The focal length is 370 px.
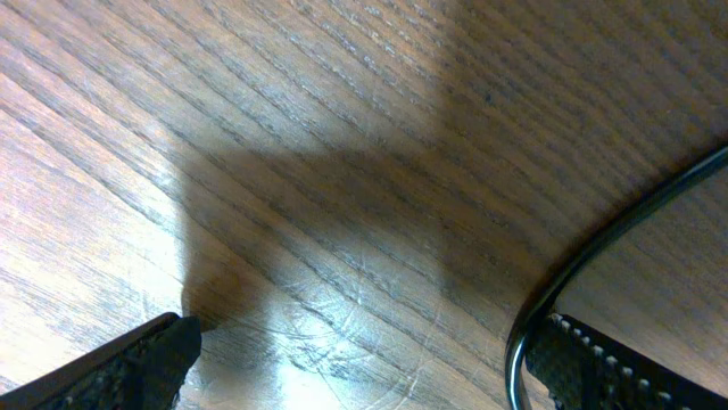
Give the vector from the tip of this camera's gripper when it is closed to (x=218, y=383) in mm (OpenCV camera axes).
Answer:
(-41, 16, 8)

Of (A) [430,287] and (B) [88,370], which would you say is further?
(A) [430,287]

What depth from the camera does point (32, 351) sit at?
102 millimetres

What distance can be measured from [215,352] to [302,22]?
0.283 ft

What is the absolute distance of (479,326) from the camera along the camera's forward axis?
0.311 ft

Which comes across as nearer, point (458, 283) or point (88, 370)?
point (88, 370)

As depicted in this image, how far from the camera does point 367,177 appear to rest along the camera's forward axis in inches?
3.34

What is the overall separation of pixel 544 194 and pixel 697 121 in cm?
3.5

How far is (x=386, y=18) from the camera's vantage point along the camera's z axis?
7.5 cm

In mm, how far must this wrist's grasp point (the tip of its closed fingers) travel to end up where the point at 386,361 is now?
11

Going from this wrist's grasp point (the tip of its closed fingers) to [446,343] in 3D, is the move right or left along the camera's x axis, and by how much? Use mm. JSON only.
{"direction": "right", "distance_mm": 22}

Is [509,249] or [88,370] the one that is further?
[509,249]

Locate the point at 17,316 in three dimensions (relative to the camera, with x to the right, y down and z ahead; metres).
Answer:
(-0.095, 0.030, 0.099)

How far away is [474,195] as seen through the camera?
0.09 meters

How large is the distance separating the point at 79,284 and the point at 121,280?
1.2cm

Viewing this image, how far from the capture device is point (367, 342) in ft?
0.32

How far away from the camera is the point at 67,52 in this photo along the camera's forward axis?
0.08 metres

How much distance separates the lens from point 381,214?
0.09 meters

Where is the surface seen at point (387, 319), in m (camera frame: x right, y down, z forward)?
(0.005, 0.029, 0.095)

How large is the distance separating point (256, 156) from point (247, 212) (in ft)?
0.04

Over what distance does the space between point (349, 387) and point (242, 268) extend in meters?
0.04

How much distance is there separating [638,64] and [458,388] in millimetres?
89

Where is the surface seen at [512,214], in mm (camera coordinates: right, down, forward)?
(34, 2, 86)

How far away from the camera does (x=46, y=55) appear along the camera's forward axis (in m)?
0.08
